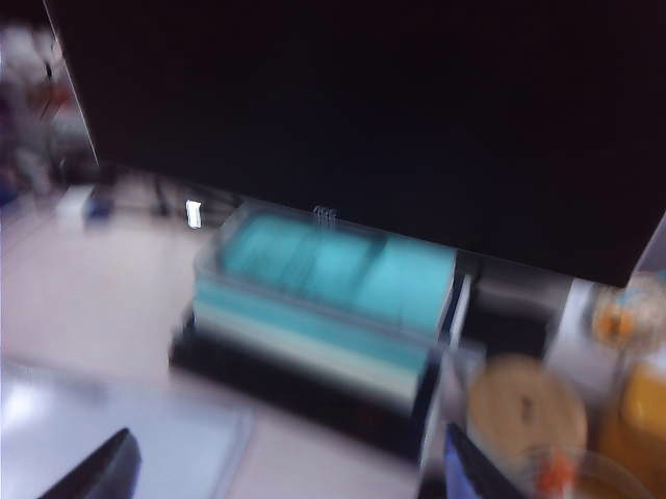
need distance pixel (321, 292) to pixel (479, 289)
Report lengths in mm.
227 mm
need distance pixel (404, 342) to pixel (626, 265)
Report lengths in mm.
195 mm
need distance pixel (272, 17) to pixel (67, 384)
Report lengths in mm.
443 mm
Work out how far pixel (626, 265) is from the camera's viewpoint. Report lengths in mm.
373 mm
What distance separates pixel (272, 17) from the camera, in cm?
34.2 cm
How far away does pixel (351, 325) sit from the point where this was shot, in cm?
46.1 cm
